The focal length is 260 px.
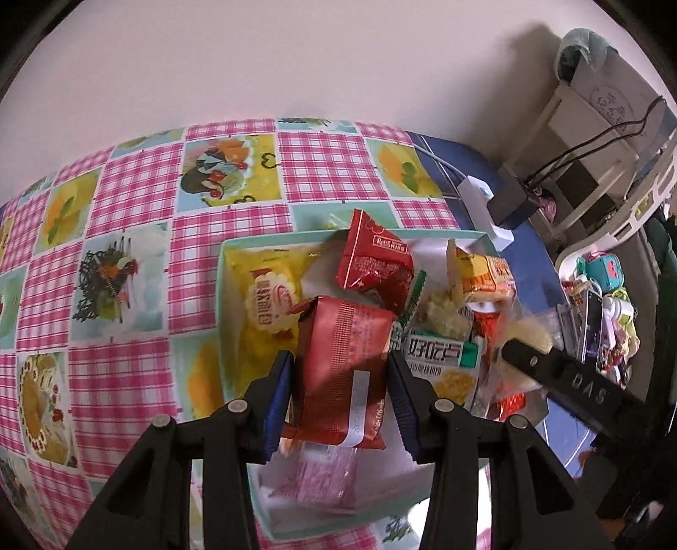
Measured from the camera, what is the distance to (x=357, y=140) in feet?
1.075

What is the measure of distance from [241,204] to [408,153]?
10.57 inches

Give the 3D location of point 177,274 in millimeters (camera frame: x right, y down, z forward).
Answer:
(-144, -14, 202)

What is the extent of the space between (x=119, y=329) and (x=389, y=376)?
0.224 meters

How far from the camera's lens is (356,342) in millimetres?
106

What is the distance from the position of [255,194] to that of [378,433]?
0.821ft

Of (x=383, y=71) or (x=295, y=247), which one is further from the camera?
(x=383, y=71)

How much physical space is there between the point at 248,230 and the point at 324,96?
24.5cm

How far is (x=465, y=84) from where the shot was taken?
1.019 ft

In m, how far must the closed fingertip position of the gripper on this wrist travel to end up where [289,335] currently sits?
0.041

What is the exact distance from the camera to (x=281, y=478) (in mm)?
141

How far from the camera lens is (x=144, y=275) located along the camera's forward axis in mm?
194

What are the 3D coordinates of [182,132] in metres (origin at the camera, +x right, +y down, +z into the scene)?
(-0.212, -0.215, 0.260)

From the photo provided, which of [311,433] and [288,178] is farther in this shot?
[288,178]

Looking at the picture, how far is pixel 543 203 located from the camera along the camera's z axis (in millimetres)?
492

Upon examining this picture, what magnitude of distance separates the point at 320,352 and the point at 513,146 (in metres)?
0.641

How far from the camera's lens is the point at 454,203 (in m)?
0.336

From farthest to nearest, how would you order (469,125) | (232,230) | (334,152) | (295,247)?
(469,125) → (334,152) → (232,230) → (295,247)

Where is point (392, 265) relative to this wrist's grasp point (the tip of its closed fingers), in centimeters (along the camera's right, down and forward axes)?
(4.2, -5.3, 6.6)

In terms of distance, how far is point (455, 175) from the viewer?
0.372 m

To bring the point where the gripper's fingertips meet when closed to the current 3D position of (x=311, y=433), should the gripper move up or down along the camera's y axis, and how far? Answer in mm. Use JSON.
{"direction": "down", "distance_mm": 23}

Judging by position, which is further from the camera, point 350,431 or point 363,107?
point 363,107

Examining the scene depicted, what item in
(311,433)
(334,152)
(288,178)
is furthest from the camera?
(334,152)

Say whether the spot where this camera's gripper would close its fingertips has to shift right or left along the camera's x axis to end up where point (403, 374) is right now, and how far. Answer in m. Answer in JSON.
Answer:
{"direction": "right", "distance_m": 0.025}

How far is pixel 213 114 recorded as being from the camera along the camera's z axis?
10.75 inches

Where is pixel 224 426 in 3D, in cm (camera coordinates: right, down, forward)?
(-3.2, 3.9, 6.2)

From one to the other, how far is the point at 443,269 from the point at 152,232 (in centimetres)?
31.1
